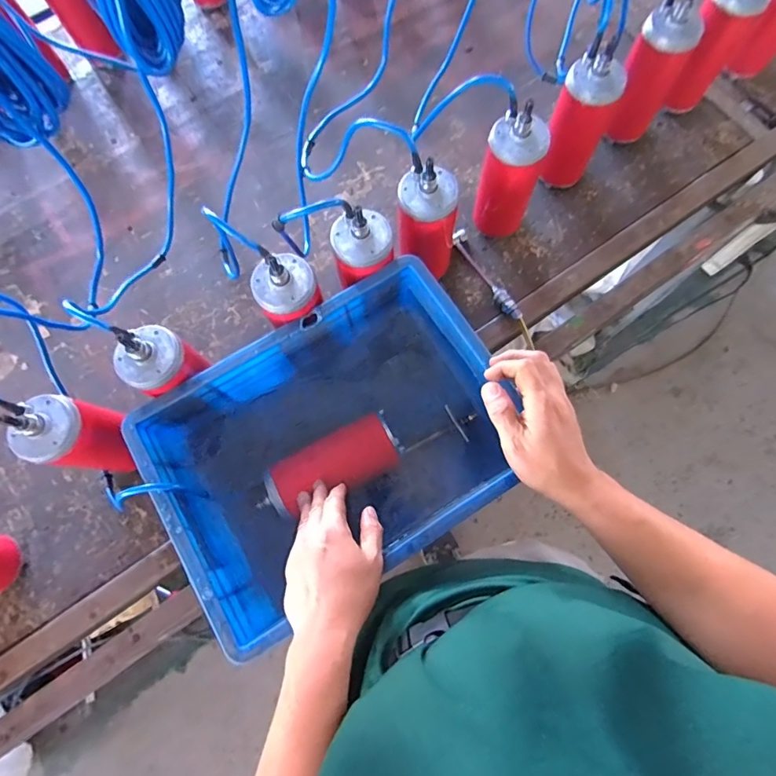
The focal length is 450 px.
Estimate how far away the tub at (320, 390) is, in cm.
54.2
